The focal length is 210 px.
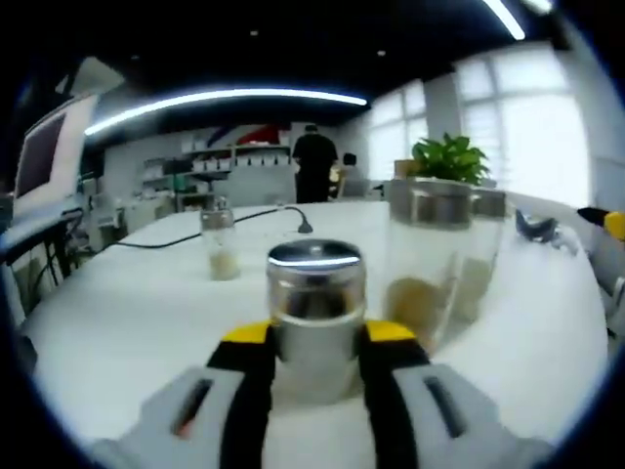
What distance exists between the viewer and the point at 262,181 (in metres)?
1.355

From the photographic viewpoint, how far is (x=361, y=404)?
8.5cm

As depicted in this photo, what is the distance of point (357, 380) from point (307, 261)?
0.092 m

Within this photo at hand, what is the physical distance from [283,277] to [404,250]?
6.8 cm

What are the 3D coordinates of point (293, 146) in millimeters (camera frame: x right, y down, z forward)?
(-639, -2196, 4859)

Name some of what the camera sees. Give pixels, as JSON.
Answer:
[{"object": "glass seasoning bottle", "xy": [315, 293]}, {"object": "white table", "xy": [146, 322]}, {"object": "black cable", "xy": [244, 217]}]

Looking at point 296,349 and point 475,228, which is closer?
point 296,349

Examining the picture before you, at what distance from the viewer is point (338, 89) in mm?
3318

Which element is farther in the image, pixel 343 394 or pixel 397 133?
pixel 397 133

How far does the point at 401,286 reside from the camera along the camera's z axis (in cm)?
10.7

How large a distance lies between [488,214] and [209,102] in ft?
17.036

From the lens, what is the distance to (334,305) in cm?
7.5

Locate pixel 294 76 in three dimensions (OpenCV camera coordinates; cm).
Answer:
(-41.3, -266.6, 274.0)

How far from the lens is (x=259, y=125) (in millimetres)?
4566

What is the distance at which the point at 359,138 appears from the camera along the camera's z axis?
4363 mm

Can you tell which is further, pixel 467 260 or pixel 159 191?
pixel 159 191

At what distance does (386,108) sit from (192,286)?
4180 mm

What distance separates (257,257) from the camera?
0.319m
